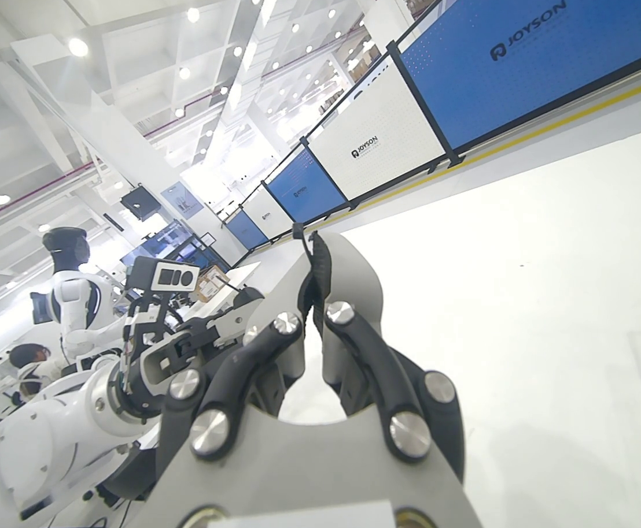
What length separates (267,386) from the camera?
81 millimetres

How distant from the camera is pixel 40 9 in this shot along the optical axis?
3472 millimetres

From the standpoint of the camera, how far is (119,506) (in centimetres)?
182.9

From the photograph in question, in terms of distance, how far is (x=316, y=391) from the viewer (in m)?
0.334

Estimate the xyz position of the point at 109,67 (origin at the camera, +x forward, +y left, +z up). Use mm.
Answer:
(4592, 3882, 3634)

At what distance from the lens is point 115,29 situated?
400.0 cm

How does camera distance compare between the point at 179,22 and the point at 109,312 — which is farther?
the point at 179,22

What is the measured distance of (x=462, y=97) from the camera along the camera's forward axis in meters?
1.899

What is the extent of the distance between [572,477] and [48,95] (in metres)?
6.013

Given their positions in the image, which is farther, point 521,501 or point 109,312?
point 109,312

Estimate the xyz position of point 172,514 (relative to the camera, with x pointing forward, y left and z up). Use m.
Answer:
(0.050, 0.028, -0.048)

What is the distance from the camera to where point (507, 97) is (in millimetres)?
1777

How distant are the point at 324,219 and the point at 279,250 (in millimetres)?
888

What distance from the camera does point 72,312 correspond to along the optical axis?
1.205 m

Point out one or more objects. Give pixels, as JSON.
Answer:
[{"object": "zip tie", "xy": [300, 234]}]

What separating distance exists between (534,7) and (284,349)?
232.5 cm

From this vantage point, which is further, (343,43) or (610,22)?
(343,43)

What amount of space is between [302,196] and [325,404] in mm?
3462
